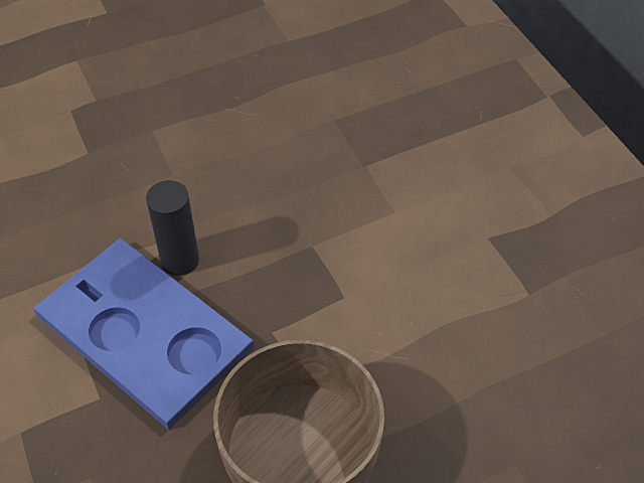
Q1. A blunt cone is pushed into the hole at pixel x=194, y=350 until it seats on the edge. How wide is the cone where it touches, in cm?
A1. 3.1

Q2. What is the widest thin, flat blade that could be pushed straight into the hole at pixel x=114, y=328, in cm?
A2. 3.0

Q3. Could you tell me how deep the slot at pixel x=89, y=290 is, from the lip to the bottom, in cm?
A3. 0.7

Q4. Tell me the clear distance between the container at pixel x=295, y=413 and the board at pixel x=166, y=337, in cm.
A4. 2.2

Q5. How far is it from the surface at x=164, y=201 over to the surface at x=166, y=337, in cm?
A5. 7.9

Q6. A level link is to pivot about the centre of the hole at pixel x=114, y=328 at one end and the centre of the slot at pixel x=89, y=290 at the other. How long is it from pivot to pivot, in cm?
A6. 3.2

